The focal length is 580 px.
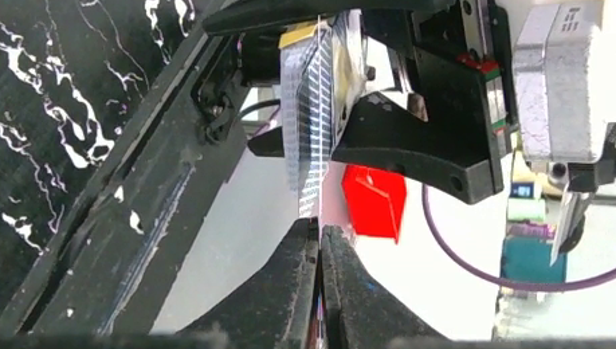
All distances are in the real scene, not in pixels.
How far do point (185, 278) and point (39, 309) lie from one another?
6.73 inches

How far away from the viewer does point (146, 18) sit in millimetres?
480

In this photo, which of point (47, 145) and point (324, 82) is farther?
point (47, 145)

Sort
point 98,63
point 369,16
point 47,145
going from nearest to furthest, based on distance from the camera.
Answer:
point 369,16 < point 47,145 < point 98,63

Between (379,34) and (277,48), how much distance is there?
0.325 m

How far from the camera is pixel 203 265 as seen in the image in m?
0.593

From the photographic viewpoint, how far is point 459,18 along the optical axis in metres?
0.231

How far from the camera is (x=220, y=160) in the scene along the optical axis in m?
0.606

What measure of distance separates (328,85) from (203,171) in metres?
0.360

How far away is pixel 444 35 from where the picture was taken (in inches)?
9.71

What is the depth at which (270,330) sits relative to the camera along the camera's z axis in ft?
0.255

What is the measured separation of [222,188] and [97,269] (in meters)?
0.185

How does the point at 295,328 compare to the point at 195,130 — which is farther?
the point at 195,130

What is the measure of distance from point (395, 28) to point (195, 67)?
0.318 m

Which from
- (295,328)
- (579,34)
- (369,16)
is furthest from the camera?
(369,16)

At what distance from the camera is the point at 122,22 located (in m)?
0.453

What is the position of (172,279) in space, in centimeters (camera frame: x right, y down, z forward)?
(-12.5, 9.7, 54.3)

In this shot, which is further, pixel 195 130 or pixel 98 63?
pixel 195 130

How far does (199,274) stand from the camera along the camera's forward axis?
1.927 ft

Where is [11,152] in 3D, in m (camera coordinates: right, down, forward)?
(-0.186, -0.014, 0.369)

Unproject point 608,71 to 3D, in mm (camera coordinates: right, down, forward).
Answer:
(89, -31, 168)

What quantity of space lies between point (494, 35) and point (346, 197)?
78.2 centimetres

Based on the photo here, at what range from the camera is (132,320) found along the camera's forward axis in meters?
0.494
